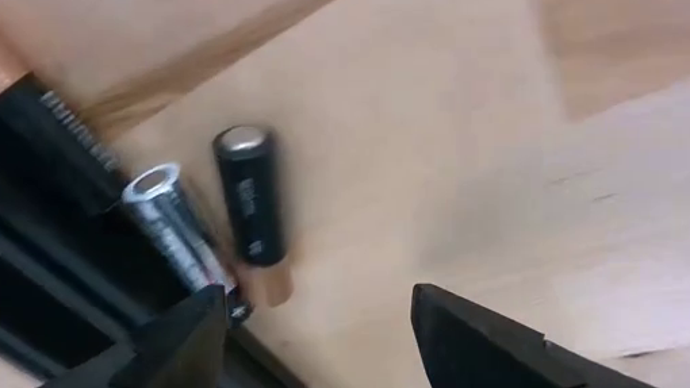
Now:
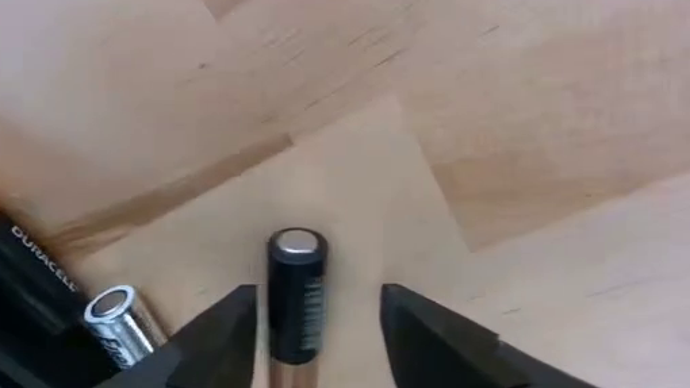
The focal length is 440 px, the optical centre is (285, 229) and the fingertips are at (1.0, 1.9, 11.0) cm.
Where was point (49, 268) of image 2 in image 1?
[82, 143]
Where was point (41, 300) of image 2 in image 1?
[76, 178]
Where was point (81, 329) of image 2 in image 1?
[120, 210]
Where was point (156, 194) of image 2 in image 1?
[196, 52]
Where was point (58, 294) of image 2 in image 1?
[93, 172]
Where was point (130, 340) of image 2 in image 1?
[174, 221]
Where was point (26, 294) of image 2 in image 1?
[63, 168]
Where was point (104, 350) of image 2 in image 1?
[148, 232]
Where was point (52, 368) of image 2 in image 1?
[94, 249]
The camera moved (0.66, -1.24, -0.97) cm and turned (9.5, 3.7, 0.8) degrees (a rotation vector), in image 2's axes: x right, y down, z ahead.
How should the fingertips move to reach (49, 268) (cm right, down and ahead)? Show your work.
In image 1: (82, 143)
Lens distortion: small
Corrected for the turn = (82, 143) rotated by (-9.5, -3.7, -0.8) degrees = (50, 219)
Shift in y = 219 − 268 = -49 px
Pixels from centre = 219 − 229 = -10 px
Depth = (focal length × move down − pixels from centre × move ahead) ÷ shift = (440 × (-1.24) − (-10) × (-0.97)) ÷ (-49) = (-545.6 − 9.7) ÷ (-49) = -555.3 ÷ (-49) = 11.3 cm
Right of the camera = (x − centre x) × depth ÷ focal length = (49 − 285) × 11.3 ÷ 440 = -6.1 cm
Down from the camera = (y − centre y) × depth ÷ focal length = (268 − 229) × 11.3 ÷ 440 = 1.0 cm
Offset = (right, down, depth) − fingertips = (-6.1, 1.0, 11.3) − (1.0, 1.9, 11.0) = (-7.1, -0.9, 0.3) cm
Would closing now pinch that exact spot? no
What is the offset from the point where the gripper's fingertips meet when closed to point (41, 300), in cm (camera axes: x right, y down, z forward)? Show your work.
In image 1: (76, 178)
Lens distortion: small
Corrected for the turn = (76, 178) rotated by (-9.5, -3.7, -0.8) degrees = (41, 254)
Shift in y = 254 − 300 = -46 px
Pixels from centre = 254 − 229 = 25 px
Depth = (focal length × move down − pixels from centre × move ahead) ÷ shift = (440 × (-1.24) − 25 × (-0.97)) ÷ (-46) = (-545.6 − (-24.25)) ÷ (-46) = -521.35 ÷ (-46) = 11.3 cm
Right of the camera = (x − centre x) × depth ÷ focal length = (41 − 285) × 11.3 ÷ 440 = -6.3 cm
Down from the camera = (y − centre y) × depth ÷ focal length = (300 − 229) × 11.3 ÷ 440 = 1.8 cm
Offset = (right, down, depth) − fingertips = (-6.3, 1.8, 11.3) − (1.0, 1.9, 11.0) = (-7.3, -0.1, 0.3) cm
Would closing now pinch that exact spot? no
